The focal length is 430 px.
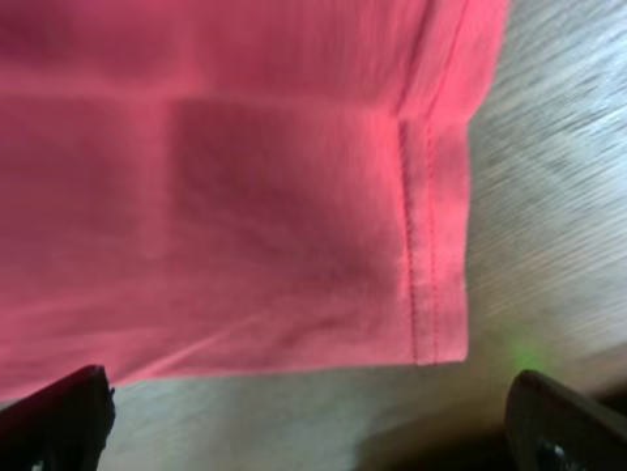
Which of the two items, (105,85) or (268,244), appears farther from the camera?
(268,244)

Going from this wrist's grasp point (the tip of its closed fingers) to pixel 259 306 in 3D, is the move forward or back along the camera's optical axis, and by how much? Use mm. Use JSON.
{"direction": "forward", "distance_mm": 46}

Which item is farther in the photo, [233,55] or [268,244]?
[268,244]

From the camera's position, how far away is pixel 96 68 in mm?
99

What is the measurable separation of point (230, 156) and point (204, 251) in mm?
33

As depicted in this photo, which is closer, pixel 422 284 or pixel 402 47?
pixel 402 47

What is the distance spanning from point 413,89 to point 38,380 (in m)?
0.17

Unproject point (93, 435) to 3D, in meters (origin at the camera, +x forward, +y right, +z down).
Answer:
(0.087, -0.046, 0.042)

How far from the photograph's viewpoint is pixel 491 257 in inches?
5.12

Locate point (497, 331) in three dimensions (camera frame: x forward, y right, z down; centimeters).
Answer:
(14.7, 6.4, 3.3)

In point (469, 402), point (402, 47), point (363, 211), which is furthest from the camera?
point (469, 402)

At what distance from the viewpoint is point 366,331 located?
0.15m

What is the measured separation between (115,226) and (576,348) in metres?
0.16

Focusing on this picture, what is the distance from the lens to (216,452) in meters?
0.19

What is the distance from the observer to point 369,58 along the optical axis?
0.10 metres

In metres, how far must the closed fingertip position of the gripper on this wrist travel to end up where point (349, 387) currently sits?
0.07

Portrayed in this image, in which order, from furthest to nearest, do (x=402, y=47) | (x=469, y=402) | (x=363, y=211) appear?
(x=469, y=402)
(x=363, y=211)
(x=402, y=47)

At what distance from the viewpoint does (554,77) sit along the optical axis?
101 mm

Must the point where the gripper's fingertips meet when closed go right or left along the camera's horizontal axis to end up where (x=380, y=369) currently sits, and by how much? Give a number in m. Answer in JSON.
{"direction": "right", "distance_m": 0.026}

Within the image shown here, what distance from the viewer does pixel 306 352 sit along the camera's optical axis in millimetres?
153

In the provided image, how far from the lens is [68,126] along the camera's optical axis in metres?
0.11

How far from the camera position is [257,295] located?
13.8 cm

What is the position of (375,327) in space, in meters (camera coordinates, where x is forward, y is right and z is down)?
(0.146, 0.021, 0.032)

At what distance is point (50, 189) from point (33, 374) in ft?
0.28

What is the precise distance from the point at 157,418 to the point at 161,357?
0.128ft

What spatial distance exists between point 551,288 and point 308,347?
0.08 m

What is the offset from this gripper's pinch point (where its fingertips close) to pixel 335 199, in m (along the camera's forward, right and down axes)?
(0.023, 0.007, -0.044)
